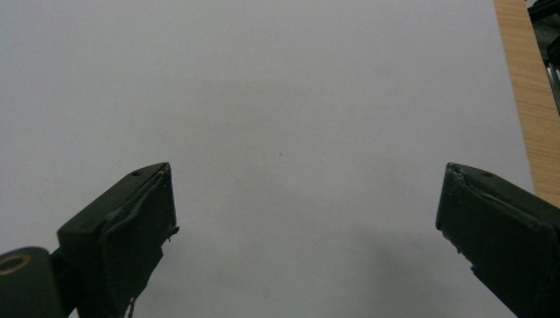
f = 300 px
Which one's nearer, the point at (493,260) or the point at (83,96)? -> the point at (493,260)
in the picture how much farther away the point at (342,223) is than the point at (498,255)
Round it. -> 2 inches
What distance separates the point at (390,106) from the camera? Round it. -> 6 inches
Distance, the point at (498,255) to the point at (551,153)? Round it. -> 5 inches
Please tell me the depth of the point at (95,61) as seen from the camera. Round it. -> 7 inches
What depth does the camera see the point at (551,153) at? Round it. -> 6 inches
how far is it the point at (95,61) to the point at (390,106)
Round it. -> 7 inches
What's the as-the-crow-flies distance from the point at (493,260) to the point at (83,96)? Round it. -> 7 inches
